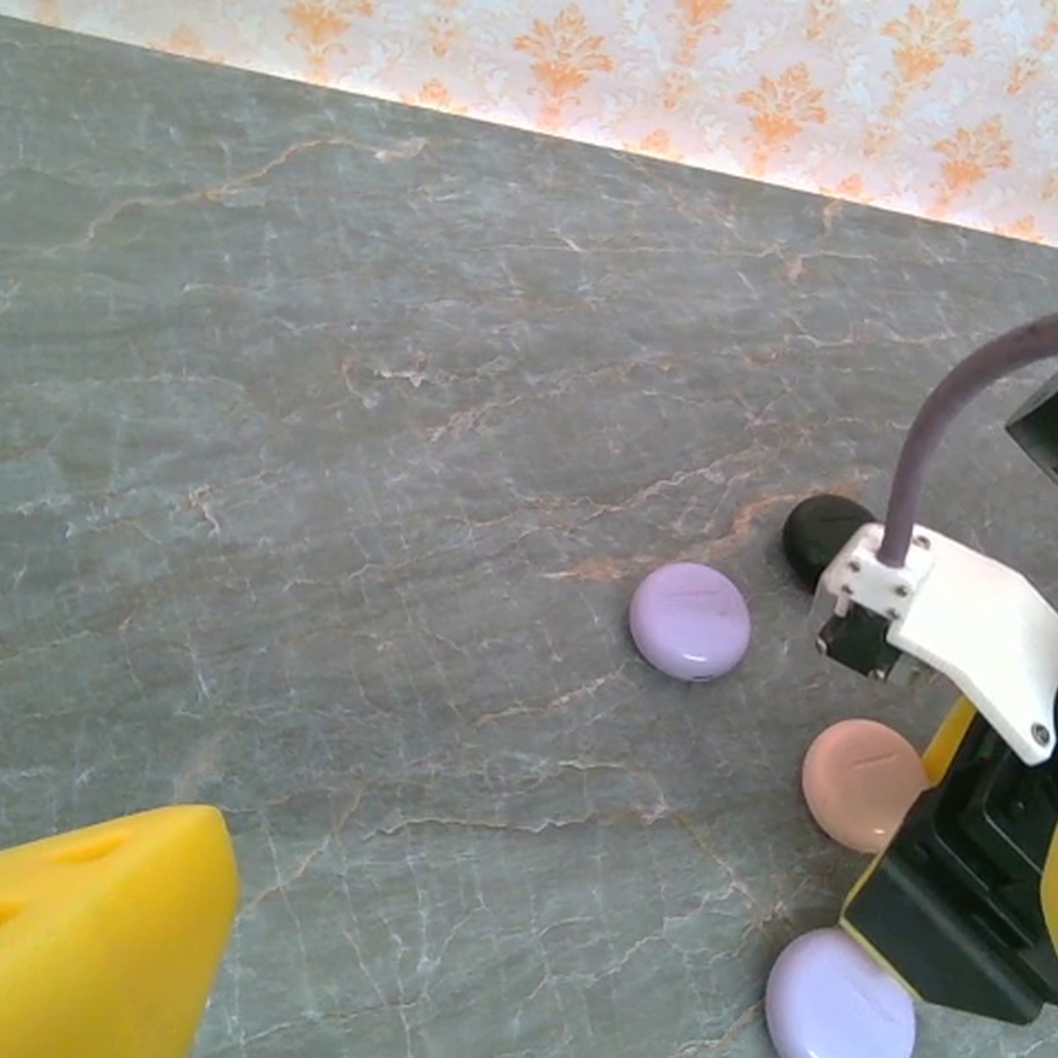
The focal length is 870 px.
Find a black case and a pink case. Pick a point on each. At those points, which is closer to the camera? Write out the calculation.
Black case: at (825, 523), depth ≈ 38.7 cm
Pink case: at (865, 781), depth ≈ 32.6 cm
Compare the depths: 32.6 < 38.7
Answer: pink case
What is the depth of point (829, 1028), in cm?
27.0
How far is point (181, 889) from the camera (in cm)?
8.4
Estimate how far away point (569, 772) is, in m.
0.313
